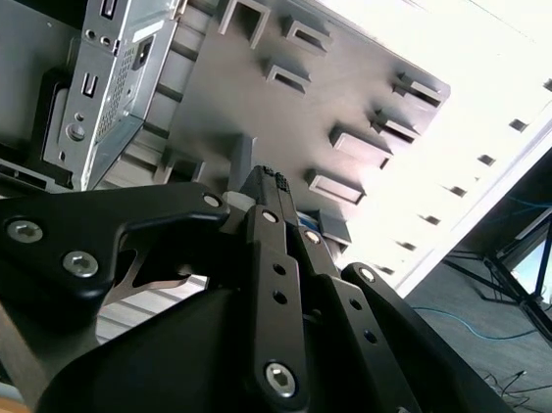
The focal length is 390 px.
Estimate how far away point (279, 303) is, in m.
0.083
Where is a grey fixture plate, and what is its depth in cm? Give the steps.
Position in the image: (232, 102)
Endpoints: (197, 60), (387, 166)
Apparent size = √((387 - 197)² + (166 - 60)²) = 218 px
Actual size ≈ 20.1 cm
Distance = focal length × actual size / apparent size = 390 × 20.1 / 218 = 36.0 cm
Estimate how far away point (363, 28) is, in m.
0.322
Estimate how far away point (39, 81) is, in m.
0.198
